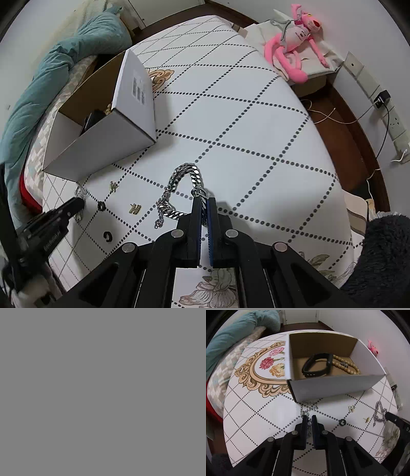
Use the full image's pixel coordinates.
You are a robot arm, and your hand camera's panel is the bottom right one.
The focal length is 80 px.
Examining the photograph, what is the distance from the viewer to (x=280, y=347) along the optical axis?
203 mm

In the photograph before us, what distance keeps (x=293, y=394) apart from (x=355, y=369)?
179 millimetres

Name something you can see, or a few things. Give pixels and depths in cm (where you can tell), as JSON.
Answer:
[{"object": "tan bead string", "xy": [347, 367]}, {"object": "white cardboard box", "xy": [333, 388], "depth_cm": 10.9}, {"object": "thin silver chain", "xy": [309, 407]}, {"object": "floral medallion", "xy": [263, 370], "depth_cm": 16.7}, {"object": "black ring", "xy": [342, 422]}, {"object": "black band", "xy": [317, 366]}]

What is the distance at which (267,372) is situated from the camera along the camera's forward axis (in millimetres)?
164

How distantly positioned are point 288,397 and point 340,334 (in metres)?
0.39

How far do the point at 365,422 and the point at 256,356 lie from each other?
1.149 ft

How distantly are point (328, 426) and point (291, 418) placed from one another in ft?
0.22

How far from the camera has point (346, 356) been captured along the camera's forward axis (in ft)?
0.64

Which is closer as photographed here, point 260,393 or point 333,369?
point 260,393

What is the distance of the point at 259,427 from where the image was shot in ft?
0.39

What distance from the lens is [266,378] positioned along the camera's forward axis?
6.23 inches

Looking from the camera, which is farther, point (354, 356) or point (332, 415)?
point (354, 356)

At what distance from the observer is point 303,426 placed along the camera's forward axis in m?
0.09

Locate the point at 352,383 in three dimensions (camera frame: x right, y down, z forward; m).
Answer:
(0.066, -0.021, 0.104)

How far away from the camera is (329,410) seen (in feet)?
0.45

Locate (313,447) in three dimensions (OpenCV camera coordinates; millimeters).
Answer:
(8, 87, 114)

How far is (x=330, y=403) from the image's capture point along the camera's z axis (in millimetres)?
143
